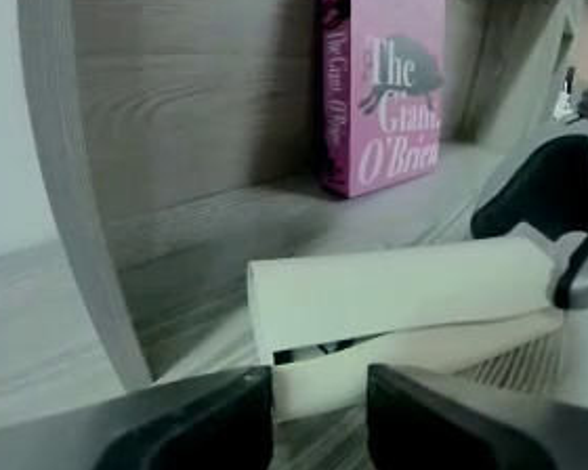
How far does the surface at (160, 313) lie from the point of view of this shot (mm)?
158 mm
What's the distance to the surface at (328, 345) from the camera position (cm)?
11.3 cm
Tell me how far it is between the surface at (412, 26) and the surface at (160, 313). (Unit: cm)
32.0 cm
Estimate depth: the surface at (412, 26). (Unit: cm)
25.5 cm
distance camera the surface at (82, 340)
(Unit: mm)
133 mm
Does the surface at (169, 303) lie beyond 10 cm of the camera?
yes
